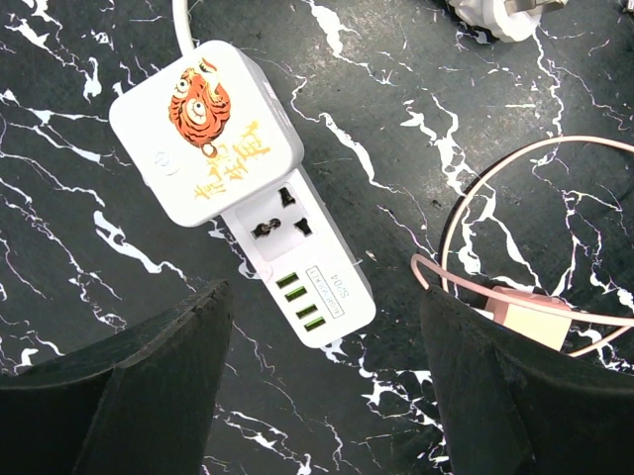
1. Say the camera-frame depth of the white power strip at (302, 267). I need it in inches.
roughly 9.4 inches
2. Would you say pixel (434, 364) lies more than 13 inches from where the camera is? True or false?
false
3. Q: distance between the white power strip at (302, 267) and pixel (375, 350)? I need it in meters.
roughly 0.090 meters
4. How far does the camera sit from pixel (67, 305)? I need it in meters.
roughly 0.280 meters
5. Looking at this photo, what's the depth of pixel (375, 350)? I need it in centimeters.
roughly 28.7 centimeters
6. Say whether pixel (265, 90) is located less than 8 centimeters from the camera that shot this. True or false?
false
